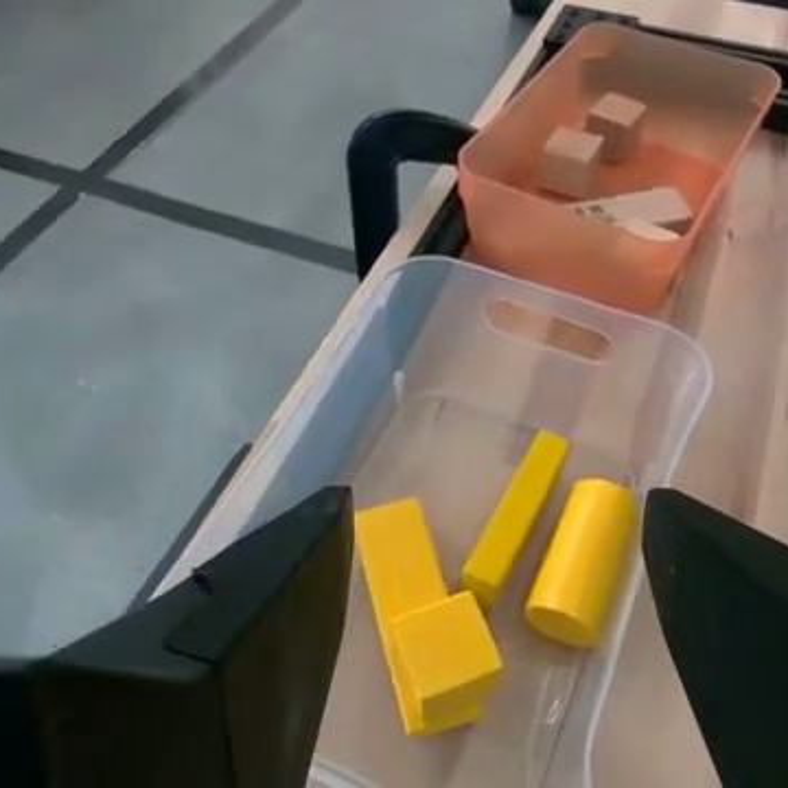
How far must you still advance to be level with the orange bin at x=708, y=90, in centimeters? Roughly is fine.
Approximately 40 centimeters.
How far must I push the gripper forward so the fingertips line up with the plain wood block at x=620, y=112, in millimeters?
Approximately 400 millimeters.
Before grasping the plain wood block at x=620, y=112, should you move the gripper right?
Yep.
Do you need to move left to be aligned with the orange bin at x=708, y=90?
Nope.
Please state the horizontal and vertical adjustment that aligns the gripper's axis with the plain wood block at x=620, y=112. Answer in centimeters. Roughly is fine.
10 centimeters to the right, then 7 centimeters up.
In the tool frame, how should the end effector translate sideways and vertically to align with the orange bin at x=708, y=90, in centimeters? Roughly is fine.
16 centimeters to the right, then 9 centimeters up.
